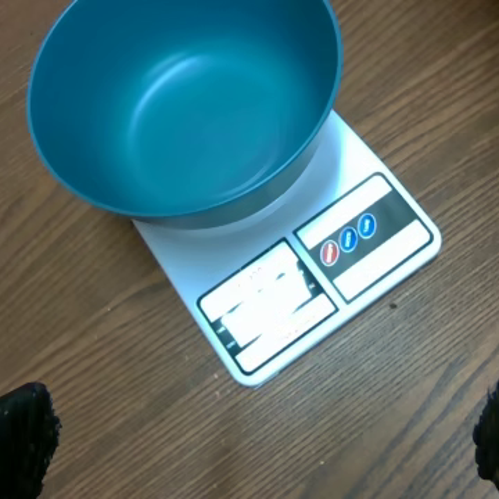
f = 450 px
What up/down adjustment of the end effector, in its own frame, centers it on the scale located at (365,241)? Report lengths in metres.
Down 0.044 m.
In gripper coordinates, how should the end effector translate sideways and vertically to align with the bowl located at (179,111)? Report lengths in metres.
Left 0.064 m, then up 0.024 m.
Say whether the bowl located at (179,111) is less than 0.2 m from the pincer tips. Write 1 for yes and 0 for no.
0
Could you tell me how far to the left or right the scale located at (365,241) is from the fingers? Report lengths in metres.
Right 0.055 m.
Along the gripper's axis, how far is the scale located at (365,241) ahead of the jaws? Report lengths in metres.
0.179 m.
